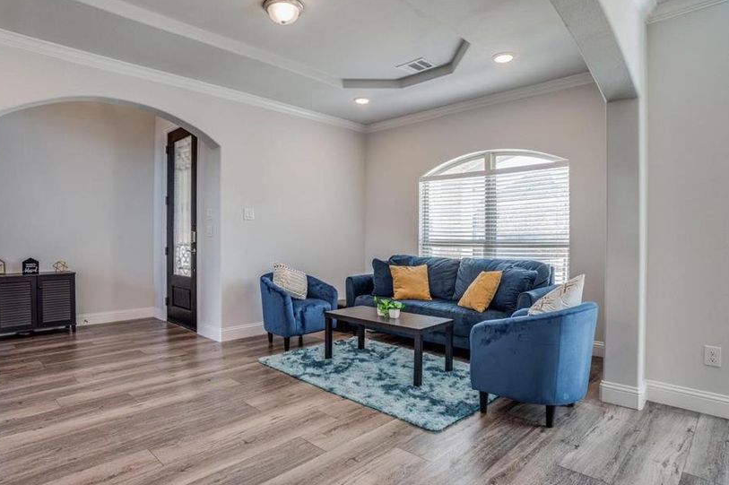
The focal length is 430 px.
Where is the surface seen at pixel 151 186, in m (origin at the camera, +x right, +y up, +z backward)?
(-3.04, 0.79, -6.07)

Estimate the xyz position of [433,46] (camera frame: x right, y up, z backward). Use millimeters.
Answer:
(589, 1686, -3758)

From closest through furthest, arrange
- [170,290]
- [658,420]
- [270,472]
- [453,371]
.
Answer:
[270,472], [658,420], [453,371], [170,290]

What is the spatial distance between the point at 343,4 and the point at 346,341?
10.5 ft

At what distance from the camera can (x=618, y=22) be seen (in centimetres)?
250

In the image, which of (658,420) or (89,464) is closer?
(89,464)

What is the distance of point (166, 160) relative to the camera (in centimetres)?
588

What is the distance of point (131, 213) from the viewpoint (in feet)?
19.2

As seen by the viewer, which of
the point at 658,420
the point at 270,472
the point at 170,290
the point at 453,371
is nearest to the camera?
the point at 270,472

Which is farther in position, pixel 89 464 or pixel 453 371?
pixel 453 371

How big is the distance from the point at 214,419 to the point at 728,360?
3.30 m

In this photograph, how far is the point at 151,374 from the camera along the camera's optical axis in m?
3.58

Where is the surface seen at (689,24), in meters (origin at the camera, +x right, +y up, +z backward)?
(2.17, 1.46, -2.98)

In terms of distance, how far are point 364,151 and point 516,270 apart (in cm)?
301

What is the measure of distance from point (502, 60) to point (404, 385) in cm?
288

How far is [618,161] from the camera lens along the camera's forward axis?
10.1ft

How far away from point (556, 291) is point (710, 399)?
3.78ft

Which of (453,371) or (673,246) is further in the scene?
(453,371)

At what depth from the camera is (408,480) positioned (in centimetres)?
207

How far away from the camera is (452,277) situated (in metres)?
4.84

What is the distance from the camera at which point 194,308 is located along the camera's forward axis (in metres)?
5.17

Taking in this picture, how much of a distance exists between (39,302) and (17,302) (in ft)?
0.64

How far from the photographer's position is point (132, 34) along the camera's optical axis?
329 centimetres
